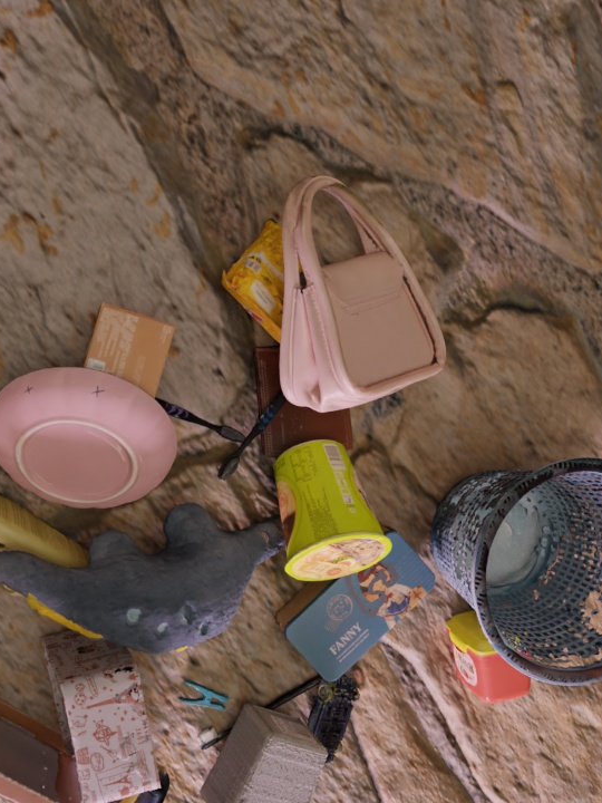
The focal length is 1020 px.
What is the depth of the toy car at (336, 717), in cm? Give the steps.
Endpoints: (355, 678), (325, 762)
Actual size ≈ 10.0 cm
Apparent size = √((355 - 325)² + (762 - 678)²) = 89 px
Distance from the camera = focal length × actual size / apparent size = 1020 × 10.0 / 89 = 114.6 cm
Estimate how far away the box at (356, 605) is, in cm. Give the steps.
Endpoints: (299, 653), (412, 547)
Actual size ≈ 17.1 cm
Apparent size = √((412 - 299)² + (653 - 547)²) = 155 px
Distance from the camera = focal length × actual size / apparent size = 1020 × 17.1 / 155 = 112.5 cm
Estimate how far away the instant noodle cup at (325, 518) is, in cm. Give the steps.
Endpoints: (330, 440), (330, 580)
Actual size ≈ 14.8 cm
Apparent size = 580 - 440 = 140 px
Distance from the camera = focal length × actual size / apparent size = 1020 × 14.8 / 140 = 107.8 cm
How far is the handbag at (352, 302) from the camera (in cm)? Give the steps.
Endpoints: (326, 176), (326, 412)
Actual size ≈ 24.1 cm
Apparent size = 412 - 176 = 236 px
Distance from the camera = focal length × actual size / apparent size = 1020 × 24.1 / 236 = 104.2 cm
